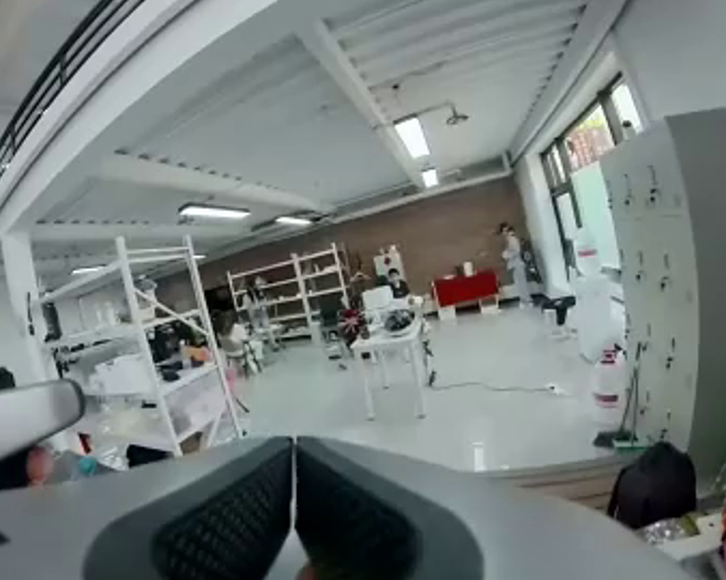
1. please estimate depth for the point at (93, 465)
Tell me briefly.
The point at (93, 465) sits about 6.6 ft away.
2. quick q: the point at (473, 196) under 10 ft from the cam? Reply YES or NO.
NO
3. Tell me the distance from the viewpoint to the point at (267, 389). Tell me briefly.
It's 14.2 ft away.
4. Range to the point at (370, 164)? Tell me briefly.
Close to 15.2 ft.
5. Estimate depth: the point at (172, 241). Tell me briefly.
16.9 ft or so.
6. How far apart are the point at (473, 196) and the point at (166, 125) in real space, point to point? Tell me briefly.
Estimated: 16.4 ft.
